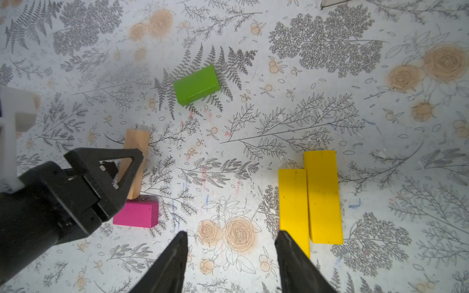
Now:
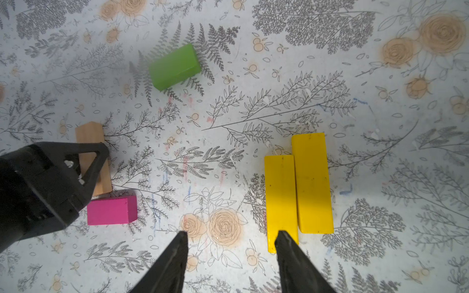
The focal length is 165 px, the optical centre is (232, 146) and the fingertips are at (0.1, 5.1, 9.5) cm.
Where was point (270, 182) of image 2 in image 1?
[283, 194]
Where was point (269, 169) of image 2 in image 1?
[282, 181]
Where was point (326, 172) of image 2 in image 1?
[337, 186]
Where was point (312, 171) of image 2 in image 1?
[323, 184]
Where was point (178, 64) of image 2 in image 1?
[201, 83]
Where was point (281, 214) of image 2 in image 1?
[293, 224]
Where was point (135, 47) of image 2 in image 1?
[161, 65]
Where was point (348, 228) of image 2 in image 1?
[357, 240]
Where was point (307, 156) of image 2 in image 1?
[318, 171]
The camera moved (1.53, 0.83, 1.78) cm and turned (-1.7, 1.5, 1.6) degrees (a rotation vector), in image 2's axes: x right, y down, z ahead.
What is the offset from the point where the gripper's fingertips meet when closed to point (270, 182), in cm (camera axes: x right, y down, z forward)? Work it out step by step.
In image 1: (283, 194)
Lens distortion: small
With the camera's turn undone = (283, 194) rotated by (1.7, -1.5, -1.6) degrees = (279, 187)
Disparity in x = 279 - 270 = 9 px, too small to triangulate
Estimated depth ~ 16.9 cm
Right of the camera ~ 3.9 cm
Down from the camera ~ 3.5 cm
Offset = (right, down, depth) - fingertips = (3.9, 3.5, 16.9) - (0.1, 5.1, 9.5) = (3.8, -1.6, 7.4) cm
Between the fingers? no
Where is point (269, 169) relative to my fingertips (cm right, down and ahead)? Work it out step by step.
In image 1: (282, 181)
Lens distortion: small
With the camera's turn undone = (282, 181) rotated by (1.7, -1.5, -1.6) degrees = (278, 174)
Disparity in x = 278 - 269 = 9 px, too small to triangulate
Estimated depth ~ 17.0 cm
Right of the camera ~ 3.8 cm
Down from the camera ~ 2.2 cm
Offset = (right, down, depth) - fingertips = (3.8, 2.2, 17.0) - (0.1, 5.1, 9.5) = (3.7, -2.9, 7.5) cm
Between the fingers? no
